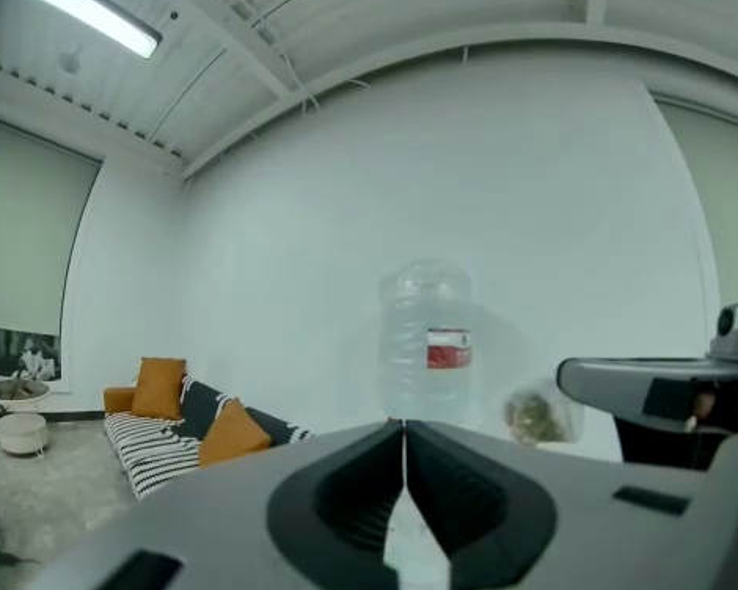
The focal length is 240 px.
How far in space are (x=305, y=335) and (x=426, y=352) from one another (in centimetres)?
73.3

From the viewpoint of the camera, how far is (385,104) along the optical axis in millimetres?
1181

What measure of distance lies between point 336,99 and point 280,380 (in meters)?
1.815

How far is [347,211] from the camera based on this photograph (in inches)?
44.95

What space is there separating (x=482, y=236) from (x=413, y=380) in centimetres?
59.1

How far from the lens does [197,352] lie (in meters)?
1.664

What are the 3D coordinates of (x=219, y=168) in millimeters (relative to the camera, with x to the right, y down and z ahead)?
(-1505, -1237, 2072)

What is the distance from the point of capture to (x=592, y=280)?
58.9cm

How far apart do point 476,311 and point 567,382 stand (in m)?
0.726

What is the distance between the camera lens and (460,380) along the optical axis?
569mm

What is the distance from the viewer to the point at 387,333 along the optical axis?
0.630 m

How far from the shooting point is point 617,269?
546 mm

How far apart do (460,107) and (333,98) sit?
0.977 metres

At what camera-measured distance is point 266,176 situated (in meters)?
1.588

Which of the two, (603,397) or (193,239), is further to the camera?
(193,239)

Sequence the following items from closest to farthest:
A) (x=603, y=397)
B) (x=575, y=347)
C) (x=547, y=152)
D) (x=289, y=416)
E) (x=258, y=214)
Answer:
(x=603, y=397), (x=575, y=347), (x=547, y=152), (x=289, y=416), (x=258, y=214)

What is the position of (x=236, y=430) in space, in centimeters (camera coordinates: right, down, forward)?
(-63.3, 61.2, 96.0)

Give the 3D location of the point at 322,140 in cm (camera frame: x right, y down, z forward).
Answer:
(-31.4, -96.8, 136.7)

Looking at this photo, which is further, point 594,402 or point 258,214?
point 258,214

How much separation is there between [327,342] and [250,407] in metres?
0.692

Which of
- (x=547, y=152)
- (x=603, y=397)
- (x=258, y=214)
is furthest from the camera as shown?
(x=258, y=214)

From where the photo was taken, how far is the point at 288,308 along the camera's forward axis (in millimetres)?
1225

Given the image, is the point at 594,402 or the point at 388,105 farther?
the point at 388,105
